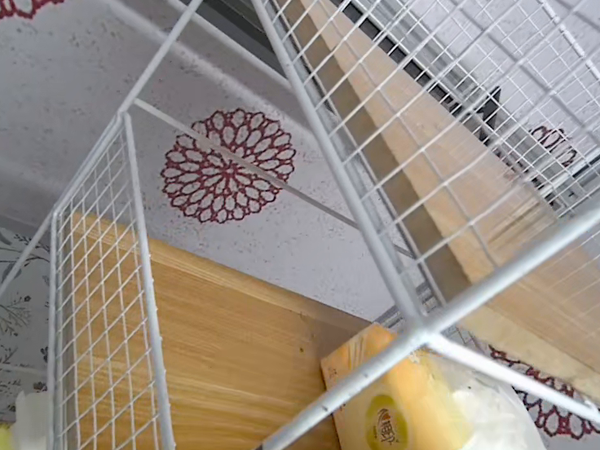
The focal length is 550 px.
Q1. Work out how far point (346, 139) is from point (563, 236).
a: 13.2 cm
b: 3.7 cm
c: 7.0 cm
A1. c

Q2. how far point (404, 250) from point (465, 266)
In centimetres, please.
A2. 1.4 cm.

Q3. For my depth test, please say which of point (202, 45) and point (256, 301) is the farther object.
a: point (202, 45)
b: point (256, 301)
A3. a

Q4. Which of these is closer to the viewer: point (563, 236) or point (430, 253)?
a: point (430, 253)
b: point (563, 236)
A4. b

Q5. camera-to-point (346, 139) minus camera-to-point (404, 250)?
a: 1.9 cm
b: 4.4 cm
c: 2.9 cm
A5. c

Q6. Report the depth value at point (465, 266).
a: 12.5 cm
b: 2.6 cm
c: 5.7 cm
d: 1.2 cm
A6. a

